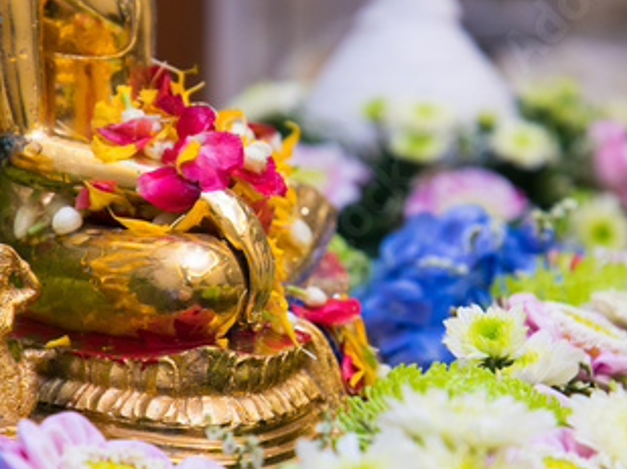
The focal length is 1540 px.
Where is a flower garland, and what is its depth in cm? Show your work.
Pixel: (193, 167)
Edges: (96, 106), (309, 242)
Size in pixels = sqrt((309 - 96)**2 + (242 - 106)**2) = 253 px
Real size ~ 10.5 cm
Distance from the camera = focal length * real size / size in pixels = 1540 * 10.5 / 253 = 63.9 cm
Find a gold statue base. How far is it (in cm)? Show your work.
Pixel: (195, 394)
Edges: (37, 390), (341, 398)
Size in pixels = sqrt((341 - 37)**2 + (398 - 390)**2) = 304 px
Real size ~ 12.0 cm
Distance from the camera = focal length * real size / size in pixels = 1540 * 12.0 / 304 = 60.8 cm
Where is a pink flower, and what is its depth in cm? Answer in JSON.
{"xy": [138, 465], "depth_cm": 54.6}
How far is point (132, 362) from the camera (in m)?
0.604
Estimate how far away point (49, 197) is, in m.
0.650
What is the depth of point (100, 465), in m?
0.541
